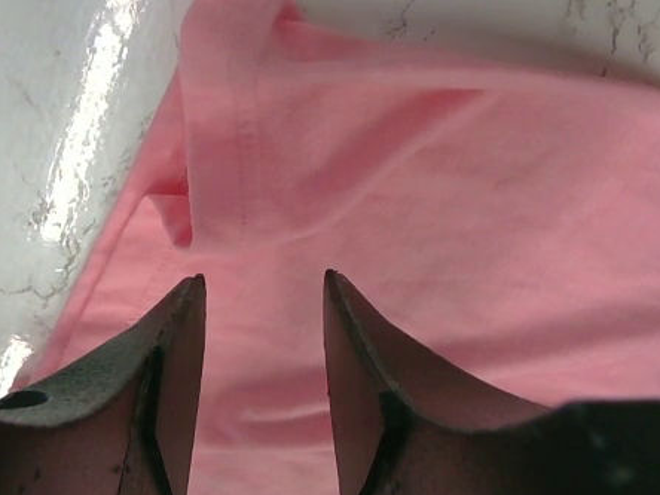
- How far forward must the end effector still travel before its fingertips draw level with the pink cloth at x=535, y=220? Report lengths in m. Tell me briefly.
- I'd say 0.050 meters.
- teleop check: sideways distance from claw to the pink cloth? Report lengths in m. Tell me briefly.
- I'd say 0.097 meters right.
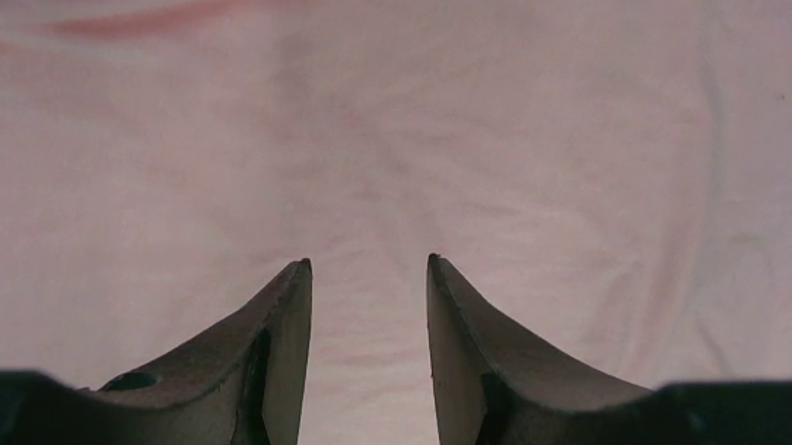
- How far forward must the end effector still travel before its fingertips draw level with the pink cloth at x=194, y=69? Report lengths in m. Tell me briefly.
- I'd say 0.089 meters.
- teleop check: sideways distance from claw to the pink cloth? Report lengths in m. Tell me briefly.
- I'd say 0.063 meters left.
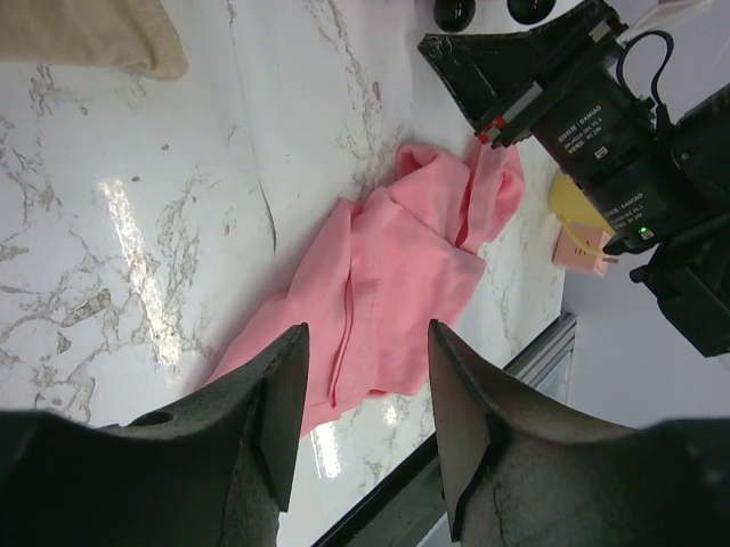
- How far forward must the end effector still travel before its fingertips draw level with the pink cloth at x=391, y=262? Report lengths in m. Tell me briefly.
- I'd say 0.149 meters.
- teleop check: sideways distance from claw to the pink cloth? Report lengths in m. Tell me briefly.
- I'd say 0.018 meters right.
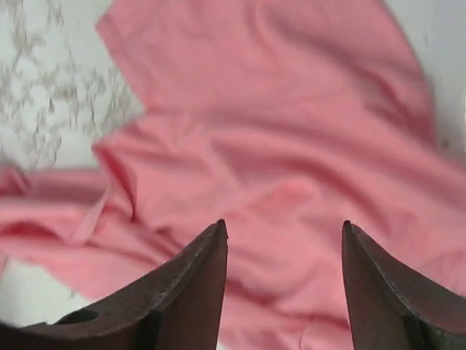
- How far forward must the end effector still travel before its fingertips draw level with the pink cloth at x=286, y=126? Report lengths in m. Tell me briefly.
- I'd say 0.125 meters.
